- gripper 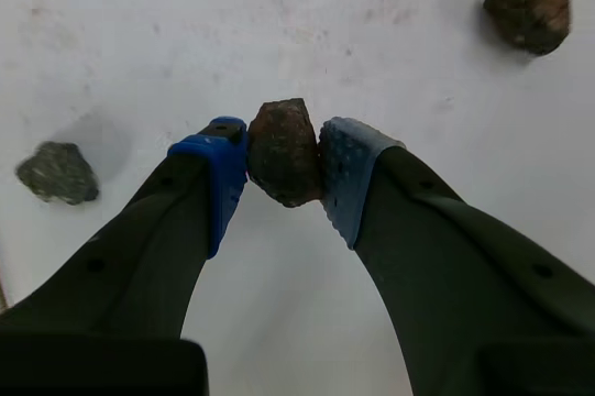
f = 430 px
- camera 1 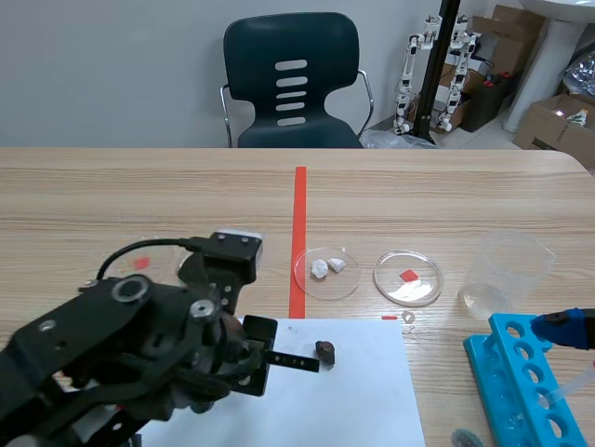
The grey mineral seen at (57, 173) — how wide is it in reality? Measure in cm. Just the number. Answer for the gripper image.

2.4

